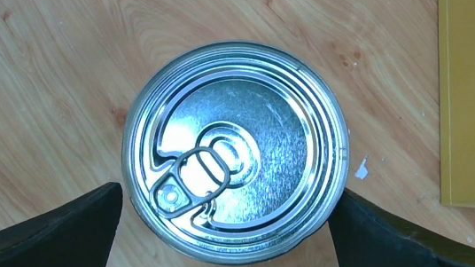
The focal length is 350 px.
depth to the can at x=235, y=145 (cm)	12.7
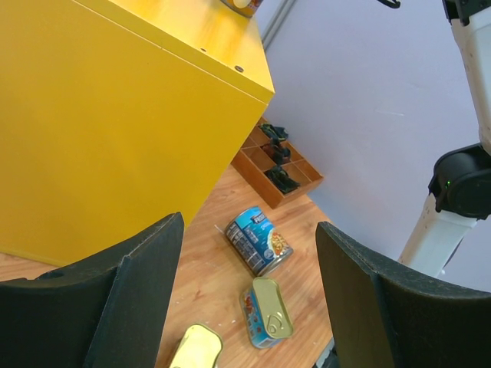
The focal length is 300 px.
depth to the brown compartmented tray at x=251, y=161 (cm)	76.5
